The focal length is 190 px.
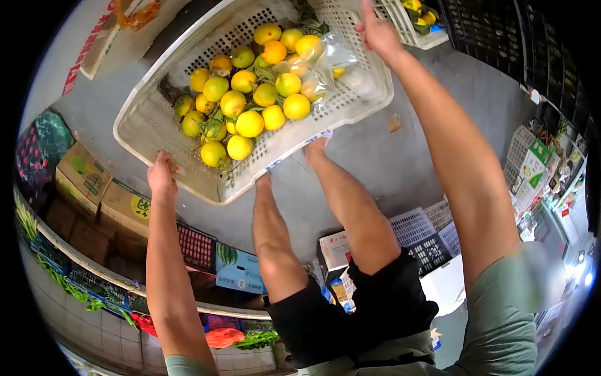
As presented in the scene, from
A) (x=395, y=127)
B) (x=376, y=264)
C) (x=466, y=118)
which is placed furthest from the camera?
(x=395, y=127)

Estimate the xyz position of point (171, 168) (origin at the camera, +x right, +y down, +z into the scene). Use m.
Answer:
(-0.343, -0.053, 0.395)

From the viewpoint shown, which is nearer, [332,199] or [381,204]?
[332,199]

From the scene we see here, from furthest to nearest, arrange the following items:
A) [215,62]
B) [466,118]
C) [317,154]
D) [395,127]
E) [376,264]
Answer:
[395,127] → [317,154] → [215,62] → [376,264] → [466,118]

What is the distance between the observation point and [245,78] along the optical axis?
0.46 meters

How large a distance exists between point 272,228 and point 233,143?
0.902 feet

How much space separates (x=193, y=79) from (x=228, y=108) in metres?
0.17

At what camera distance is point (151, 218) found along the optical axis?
0.928ft

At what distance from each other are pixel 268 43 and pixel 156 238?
0.54 m

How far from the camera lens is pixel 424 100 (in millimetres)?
222

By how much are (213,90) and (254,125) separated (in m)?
0.17

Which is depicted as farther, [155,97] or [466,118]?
[155,97]

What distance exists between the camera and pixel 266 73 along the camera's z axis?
466mm

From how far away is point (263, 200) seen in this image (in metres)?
0.67

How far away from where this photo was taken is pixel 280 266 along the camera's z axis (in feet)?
1.39

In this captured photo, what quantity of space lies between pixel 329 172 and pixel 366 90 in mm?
279

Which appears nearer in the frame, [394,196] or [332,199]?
[332,199]

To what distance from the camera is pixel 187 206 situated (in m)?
0.90

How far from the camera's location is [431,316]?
1.040ft

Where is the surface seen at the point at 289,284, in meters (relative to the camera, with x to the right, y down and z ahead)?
(-0.042, 0.222, 0.409)

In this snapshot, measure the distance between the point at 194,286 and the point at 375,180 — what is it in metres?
1.36

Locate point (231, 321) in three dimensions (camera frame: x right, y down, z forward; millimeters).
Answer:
(-416, 719, 805)

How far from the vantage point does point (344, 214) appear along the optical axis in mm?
500
